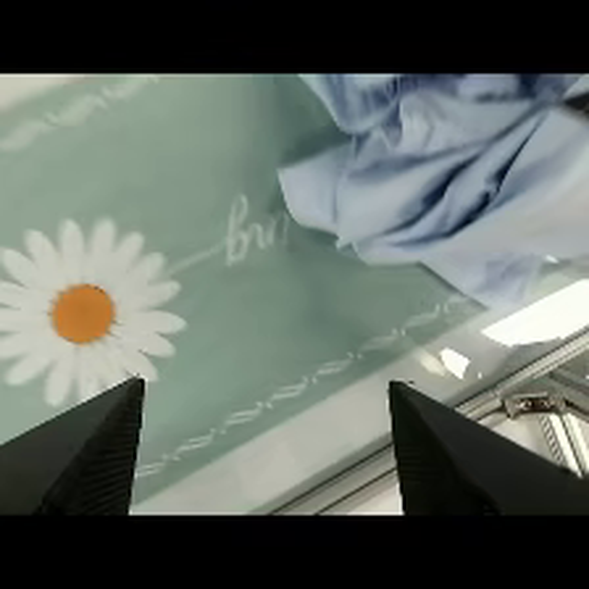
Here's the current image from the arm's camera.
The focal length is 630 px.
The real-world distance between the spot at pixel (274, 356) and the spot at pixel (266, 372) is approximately 12 mm.
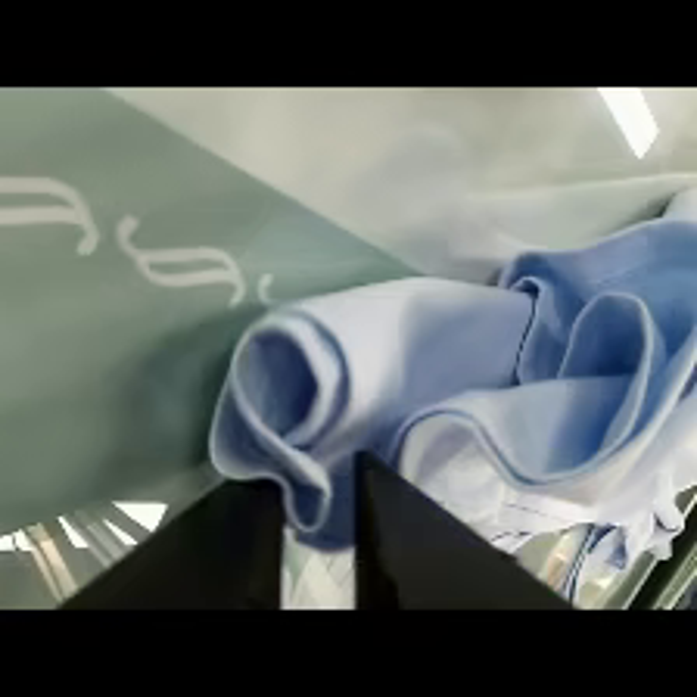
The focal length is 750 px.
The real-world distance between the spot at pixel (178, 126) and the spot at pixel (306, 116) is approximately 24 mm.
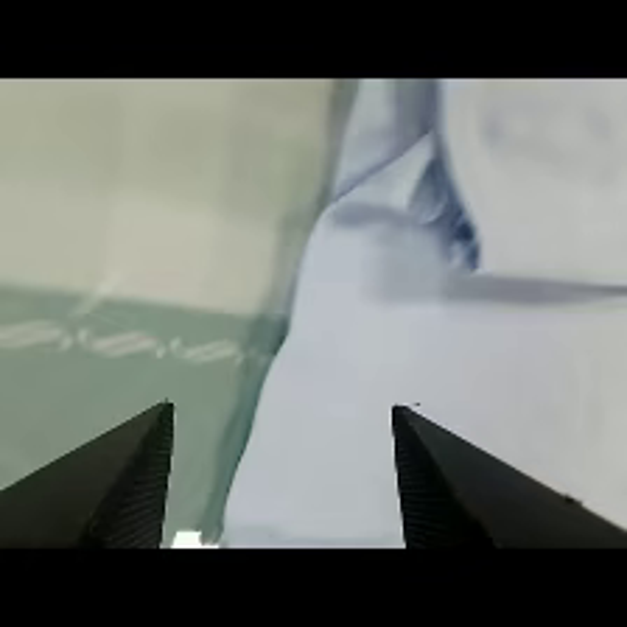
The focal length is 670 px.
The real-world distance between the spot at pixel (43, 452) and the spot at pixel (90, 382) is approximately 31 mm.
